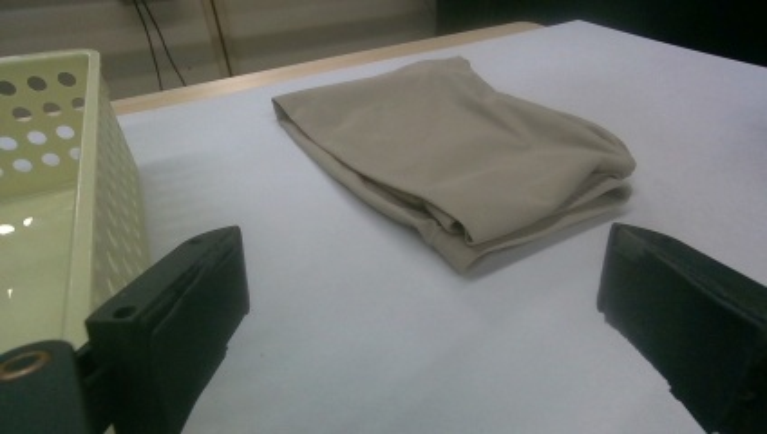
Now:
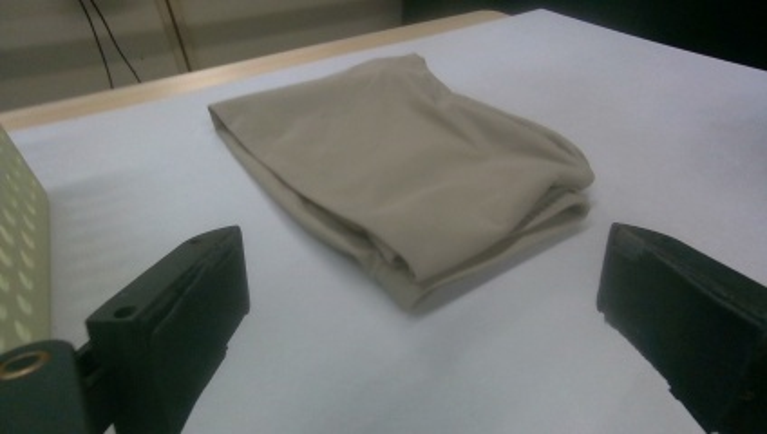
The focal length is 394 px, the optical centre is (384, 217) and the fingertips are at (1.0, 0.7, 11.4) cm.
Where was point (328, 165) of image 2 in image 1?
[384, 150]
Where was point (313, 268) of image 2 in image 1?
[374, 236]
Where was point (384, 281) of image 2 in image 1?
[440, 246]
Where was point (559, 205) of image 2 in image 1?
[602, 188]
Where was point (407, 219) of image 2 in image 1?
[462, 193]
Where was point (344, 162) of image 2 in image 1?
[398, 148]
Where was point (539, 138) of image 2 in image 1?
[582, 130]
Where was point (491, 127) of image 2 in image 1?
[534, 120]
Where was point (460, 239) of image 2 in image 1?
[511, 211]
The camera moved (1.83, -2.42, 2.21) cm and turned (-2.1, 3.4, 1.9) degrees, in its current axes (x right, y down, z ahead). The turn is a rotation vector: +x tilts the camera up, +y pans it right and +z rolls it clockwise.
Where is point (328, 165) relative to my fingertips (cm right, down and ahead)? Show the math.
In image 1: (384, 150)
Lens distortion: small
Corrected for the turn = (384, 150) rotated by (2.1, -3.4, -1.9) degrees = (358, 135)
Disparity in x = 358 - 328 = 30 px
Pixels from centre = 358 - 384 = -26 px
Depth = (focal length * move right - pixels from centre * move ahead) / disparity = (394 * 1.83 - (-26) * 2.21) / 30 = (721.02 - (-57.46)) / 30 = 778.48 / 30 = 25.9 cm
Right of the camera = (x - centre x) * depth / focal length = (328 - 384) * 25.9 / 394 = -3.7 cm
Down from the camera = (y - centre y) * depth / focal length = (165 - 217) * 25.9 / 394 = -3.4 cm
From the fingertips = (right, down, depth) - fingertips = (-3.7, -3.4, 25.9) - (1.0, 0.7, 11.4) = (-4.7, -4.1, 14.5) cm
Between the fingers? no
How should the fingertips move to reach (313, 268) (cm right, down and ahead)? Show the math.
In image 1: (374, 236)
Lens distortion: small
Corrected for the turn = (374, 236) rotated by (2.1, -3.4, -1.9) degrees = (351, 222)
Disparity in y = 222 - 268 = -46 px
Pixels from centre = 222 - 217 = 5 px
Depth = (focal length * move down - pixels from centre * move ahead) / disparity = (394 * (-2.42) - 5 * 2.21) / (-46) = (-953.48 - 11.05) / (-46) = -964.53 / (-46) = 21.0 cm
Right of the camera = (x - centre x) * depth / focal length = (313 - 384) * 21.0 / 394 = -3.8 cm
Down from the camera = (y - centre y) * depth / focal length = (268 - 217) * 21.0 / 394 = 2.7 cm
From the fingertips = (right, down, depth) - fingertips = (-3.8, 2.7, 21.0) - (1.0, 0.7, 11.4) = (-4.8, 2.0, 9.6) cm
Between the fingers? no
